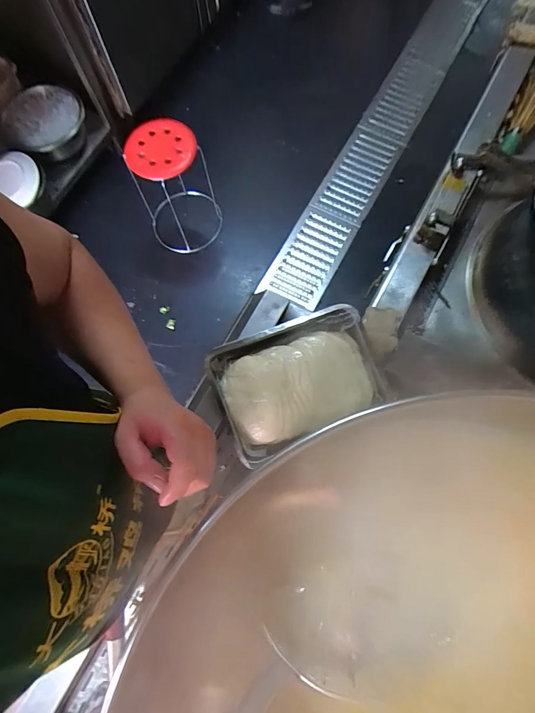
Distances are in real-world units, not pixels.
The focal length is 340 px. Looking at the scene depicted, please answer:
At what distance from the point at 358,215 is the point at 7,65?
1740mm

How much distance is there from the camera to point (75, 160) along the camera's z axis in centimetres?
169.7

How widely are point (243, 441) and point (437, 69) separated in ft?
8.38

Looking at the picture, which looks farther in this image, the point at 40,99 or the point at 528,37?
the point at 40,99

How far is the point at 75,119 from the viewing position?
1.72m

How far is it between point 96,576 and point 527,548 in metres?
0.59

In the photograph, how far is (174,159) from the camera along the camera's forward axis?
1.40 meters

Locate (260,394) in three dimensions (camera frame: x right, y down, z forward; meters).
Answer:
(-0.015, 0.080, 0.692)

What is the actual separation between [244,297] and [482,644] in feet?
5.00

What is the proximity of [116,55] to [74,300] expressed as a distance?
2584 millimetres

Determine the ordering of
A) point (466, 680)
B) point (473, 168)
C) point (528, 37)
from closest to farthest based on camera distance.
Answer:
point (466, 680) → point (473, 168) → point (528, 37)

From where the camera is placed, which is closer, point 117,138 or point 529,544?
point 529,544

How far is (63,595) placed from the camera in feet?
0.88

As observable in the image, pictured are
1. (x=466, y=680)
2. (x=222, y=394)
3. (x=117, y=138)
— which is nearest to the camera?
(x=466, y=680)

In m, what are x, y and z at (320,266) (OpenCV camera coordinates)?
(0.269, -0.449, 1.800)

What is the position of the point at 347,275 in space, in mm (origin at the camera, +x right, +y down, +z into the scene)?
(402, -398, 1762)

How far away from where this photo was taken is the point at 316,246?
6.013ft

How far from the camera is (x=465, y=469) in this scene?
20.90 inches

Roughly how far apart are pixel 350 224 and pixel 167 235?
939mm

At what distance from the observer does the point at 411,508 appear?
0.54 meters

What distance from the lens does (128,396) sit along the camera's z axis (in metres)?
0.36

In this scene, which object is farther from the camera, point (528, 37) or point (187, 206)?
point (187, 206)

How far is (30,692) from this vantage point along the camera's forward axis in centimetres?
58.7
